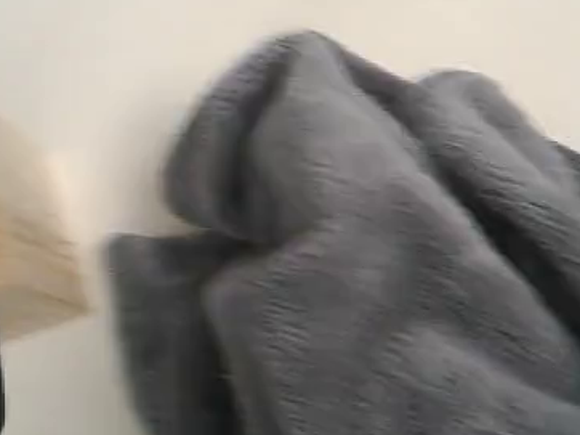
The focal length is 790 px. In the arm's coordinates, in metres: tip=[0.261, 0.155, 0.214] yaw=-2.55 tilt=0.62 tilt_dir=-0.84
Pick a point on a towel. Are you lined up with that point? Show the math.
Towel: at (386, 357)
Spot straight below the gripper: (347, 396)
Gap right in the picture ≈ 0.012 m
Gap up in the picture ≈ 0.011 m
Picture right, in the arm's axes = (cos(yaw), sin(yaw)) = (cos(-2.55), sin(-2.55)) = (-0.830, -0.558)
Picture up, in the arm's axes = (-sin(yaw), cos(yaw)) = (0.558, -0.830)
Move = gap right × picture right + gap up × picture up = 0.012 × (-0.830, -0.558) + 0.011 × (0.558, -0.830) = (-0.004, -0.016) m
New position = tip + move = (0.261, 0.155) + (-0.004, -0.016) = (0.257, 0.139) m
Length of the move = √((-0.004)² + (-0.016)²) = 0.016 m
Lined up (within 0.02 m)? 0.016 < 0.02, so yes
